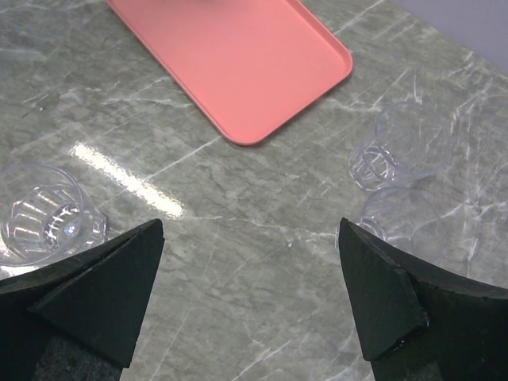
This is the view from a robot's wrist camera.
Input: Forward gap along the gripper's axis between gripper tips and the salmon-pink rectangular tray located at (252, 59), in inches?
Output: 12.6 inches more.
